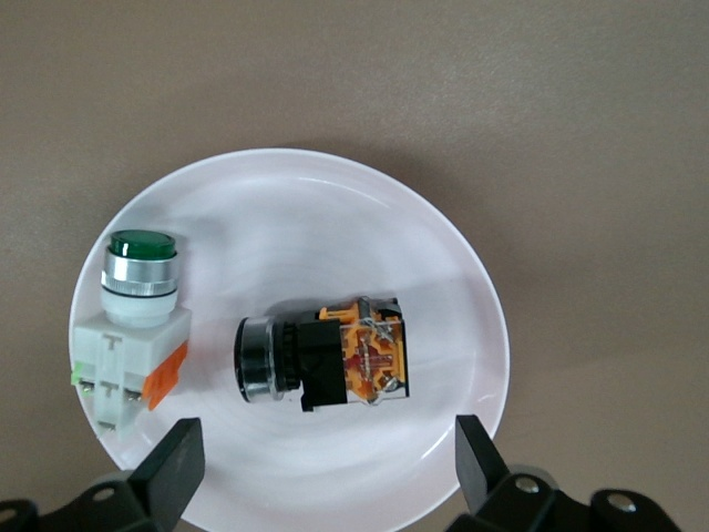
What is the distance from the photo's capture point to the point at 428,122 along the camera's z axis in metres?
0.170

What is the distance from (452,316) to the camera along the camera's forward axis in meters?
0.186

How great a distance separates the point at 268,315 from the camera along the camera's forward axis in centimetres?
19.3

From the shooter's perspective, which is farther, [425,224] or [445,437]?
[445,437]

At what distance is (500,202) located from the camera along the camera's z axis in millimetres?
177

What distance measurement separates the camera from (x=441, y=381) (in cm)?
19.5

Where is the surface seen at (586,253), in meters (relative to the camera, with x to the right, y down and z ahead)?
(0.098, -0.006, 0.181)

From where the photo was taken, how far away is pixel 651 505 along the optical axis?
0.094 metres

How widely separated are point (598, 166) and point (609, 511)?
13.0cm

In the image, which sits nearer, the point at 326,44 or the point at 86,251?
the point at 326,44

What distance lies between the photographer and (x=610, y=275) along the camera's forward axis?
183mm

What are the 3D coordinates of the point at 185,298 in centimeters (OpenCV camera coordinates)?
(-7.6, 1.4, 19.1)

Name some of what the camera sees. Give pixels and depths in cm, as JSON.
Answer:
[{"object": "orange switch", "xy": [324, 364], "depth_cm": 16.7}, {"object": "pink plate", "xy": [443, 266], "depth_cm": 17.9}]

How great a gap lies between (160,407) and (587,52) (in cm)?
23.6

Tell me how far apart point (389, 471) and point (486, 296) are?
0.101 m

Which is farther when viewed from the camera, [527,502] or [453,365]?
[453,365]

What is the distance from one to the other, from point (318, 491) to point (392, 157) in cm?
16.4

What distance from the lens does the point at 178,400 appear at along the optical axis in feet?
0.665
